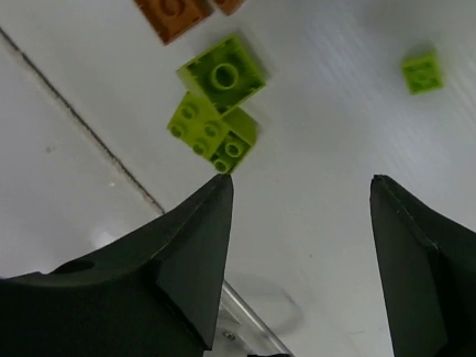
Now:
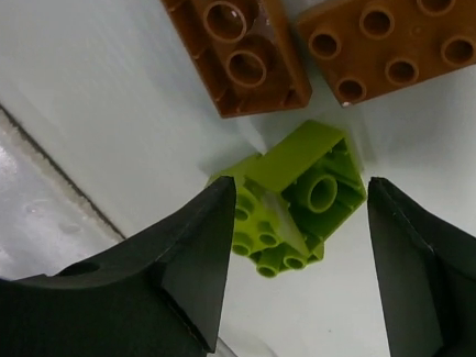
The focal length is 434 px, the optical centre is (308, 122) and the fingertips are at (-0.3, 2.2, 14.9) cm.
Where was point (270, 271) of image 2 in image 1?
[222, 165]
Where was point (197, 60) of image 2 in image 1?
[142, 8]
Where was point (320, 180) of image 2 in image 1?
[219, 66]
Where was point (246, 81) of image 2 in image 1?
[170, 14]
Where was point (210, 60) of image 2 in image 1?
[149, 8]
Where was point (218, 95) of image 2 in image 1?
[158, 29]
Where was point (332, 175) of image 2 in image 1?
[230, 63]
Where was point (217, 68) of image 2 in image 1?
[153, 11]
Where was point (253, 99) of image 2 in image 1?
[177, 27]
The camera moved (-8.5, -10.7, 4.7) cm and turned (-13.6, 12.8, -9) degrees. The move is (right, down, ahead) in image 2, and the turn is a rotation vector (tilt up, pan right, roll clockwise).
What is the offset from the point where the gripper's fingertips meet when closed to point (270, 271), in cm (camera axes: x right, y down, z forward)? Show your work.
Match in image 1: (222, 165)
Lens distortion: small
Without the rotation = (222, 165) rotated by (13.6, -12.8, 9) degrees = (116, 37)
Parallax in y = 37 - 271 = -234 px
Pixels from centre = 37 - 122 = -85 px
Depth = (focal length · move down - pixels from centre · move ahead) / parallax = (434 · (-10.7) - (-85) · 4.7) / (-234) = (-4643.8 - (-399.5)) / (-234) = -4244.3 / (-234) = 18.1 cm
Right of the camera = (x - centre x) · depth / focal length = (270 - 308) · 18.1 / 434 = -1.6 cm
Down from the camera = (y - centre y) · depth / focal length = (271 - 122) · 18.1 / 434 = 6.2 cm
Offset = (right, down, depth) - fingertips = (-1.6, 6.2, 18.1) - (-0.3, 2.2, 14.9) = (-1.3, 4.0, 3.2) cm
Between the fingers? no
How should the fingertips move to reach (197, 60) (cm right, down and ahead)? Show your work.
Match in image 1: (142, 8)
Lens distortion: small
Without the rotation = (142, 8) rotated by (13.6, -12.8, 9) degrees = (25, -176)
Parallax in y = -176 - 60 = -236 px
Pixels from centre = -176 - 122 = -298 px
Depth = (focal length · move down - pixels from centre · move ahead) / parallax = (434 · (-10.7) - (-298) · 4.7) / (-236) = (-4643.8 - (-1400.6)) / (-236) = -3243.2 / (-236) = 13.7 cm
Right of the camera = (x - centre x) · depth / focal length = (197 - 308) · 13.7 / 434 = -3.5 cm
Down from the camera = (y - centre y) · depth / focal length = (60 - 122) · 13.7 / 434 = -2.0 cm
Offset = (right, down, depth) - fingertips = (-3.5, -2.0, 13.7) - (-0.3, 2.2, 14.9) = (-3.2, -4.2, -1.2) cm
Between the fingers? no
